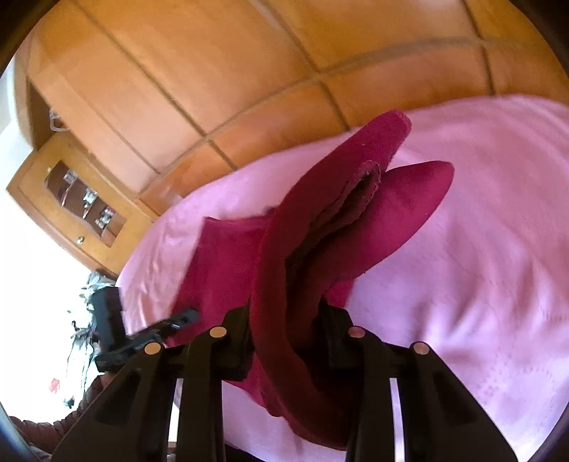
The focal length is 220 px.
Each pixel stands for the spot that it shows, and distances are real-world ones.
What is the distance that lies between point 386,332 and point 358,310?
0.038 meters

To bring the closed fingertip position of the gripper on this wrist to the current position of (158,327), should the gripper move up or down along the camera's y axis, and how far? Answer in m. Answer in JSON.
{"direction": "down", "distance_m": 0.088}

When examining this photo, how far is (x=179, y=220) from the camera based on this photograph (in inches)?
24.77

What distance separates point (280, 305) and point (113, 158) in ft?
3.647

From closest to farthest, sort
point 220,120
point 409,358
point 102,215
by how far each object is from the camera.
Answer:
point 409,358 < point 220,120 < point 102,215

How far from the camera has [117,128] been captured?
574 millimetres

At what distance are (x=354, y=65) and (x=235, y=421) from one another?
602mm

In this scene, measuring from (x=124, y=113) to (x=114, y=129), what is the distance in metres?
0.134

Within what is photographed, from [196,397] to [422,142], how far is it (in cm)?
38.2

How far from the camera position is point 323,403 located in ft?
0.199

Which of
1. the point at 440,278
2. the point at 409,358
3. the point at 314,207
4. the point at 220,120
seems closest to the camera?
the point at 409,358

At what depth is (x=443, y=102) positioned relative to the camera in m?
0.293

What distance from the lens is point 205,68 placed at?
0.379 meters

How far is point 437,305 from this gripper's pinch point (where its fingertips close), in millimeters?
139

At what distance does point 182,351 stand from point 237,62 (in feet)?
1.743

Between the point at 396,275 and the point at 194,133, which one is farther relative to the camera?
the point at 194,133

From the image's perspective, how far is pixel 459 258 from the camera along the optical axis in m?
0.162

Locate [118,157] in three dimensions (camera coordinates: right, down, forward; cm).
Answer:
(-75.7, -37.1, 73.3)

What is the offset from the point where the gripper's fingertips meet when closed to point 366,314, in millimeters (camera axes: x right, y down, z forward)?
(77, 35, 60)

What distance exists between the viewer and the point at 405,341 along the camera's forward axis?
0.153 m

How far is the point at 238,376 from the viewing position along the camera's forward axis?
63mm

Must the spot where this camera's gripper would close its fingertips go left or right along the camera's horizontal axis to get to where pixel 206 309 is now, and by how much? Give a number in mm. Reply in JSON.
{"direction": "left", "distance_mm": 115}

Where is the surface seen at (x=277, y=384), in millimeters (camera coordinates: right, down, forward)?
(-2, 52, 65)

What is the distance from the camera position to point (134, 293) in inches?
21.48

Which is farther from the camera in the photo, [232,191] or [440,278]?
[232,191]

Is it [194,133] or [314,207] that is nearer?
[314,207]

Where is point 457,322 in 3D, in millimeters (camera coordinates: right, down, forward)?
(148, 71, 132)
